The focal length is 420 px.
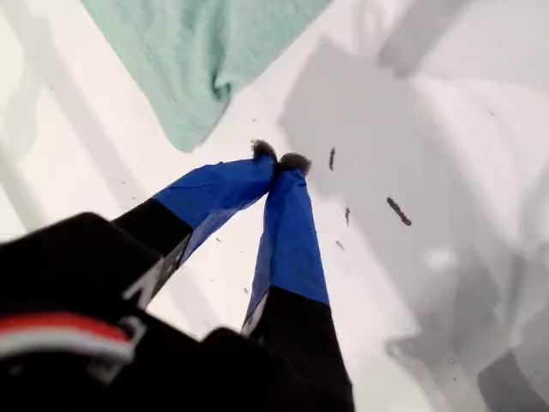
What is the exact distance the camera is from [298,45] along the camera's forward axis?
0.20 m

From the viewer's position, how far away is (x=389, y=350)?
21.5cm

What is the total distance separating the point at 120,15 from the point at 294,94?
0.14 meters

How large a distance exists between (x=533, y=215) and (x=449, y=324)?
6.1 cm

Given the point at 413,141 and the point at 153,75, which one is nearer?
the point at 413,141

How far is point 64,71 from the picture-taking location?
0.33m

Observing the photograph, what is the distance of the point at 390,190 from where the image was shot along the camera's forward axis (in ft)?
0.64

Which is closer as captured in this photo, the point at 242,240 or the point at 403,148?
the point at 403,148

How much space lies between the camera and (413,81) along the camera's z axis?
17.8 cm

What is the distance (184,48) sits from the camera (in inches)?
9.29

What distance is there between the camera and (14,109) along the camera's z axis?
0.40 meters

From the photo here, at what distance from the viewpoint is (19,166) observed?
0.42 meters

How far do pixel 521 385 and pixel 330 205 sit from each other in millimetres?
113

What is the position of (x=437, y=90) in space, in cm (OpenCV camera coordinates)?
(6.7, -4.7, 17.3)

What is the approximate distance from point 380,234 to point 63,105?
28.0 cm

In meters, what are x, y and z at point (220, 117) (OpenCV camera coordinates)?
(-0.030, -0.052, 0.245)

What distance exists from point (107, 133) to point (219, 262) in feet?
0.44

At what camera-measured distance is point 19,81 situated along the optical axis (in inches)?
14.86

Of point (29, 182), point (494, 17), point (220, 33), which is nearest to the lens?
point (494, 17)

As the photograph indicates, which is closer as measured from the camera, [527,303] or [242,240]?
[527,303]

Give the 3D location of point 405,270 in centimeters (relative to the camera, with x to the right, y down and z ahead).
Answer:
(6.3, 3.1, 19.9)

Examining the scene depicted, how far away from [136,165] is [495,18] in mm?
239

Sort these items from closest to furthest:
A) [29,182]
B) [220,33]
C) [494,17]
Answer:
[494,17] → [220,33] → [29,182]
